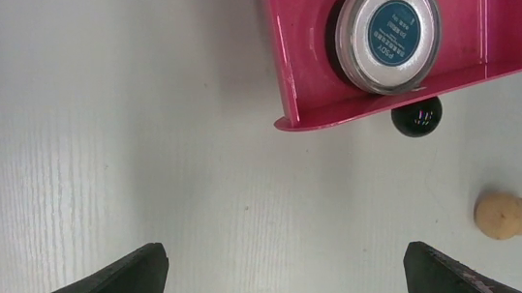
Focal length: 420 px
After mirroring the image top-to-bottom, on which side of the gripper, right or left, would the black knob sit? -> right
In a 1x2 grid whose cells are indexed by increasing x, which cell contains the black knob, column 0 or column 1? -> column 1
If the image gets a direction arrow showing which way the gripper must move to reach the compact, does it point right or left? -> right
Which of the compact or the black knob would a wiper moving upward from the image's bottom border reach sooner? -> the black knob
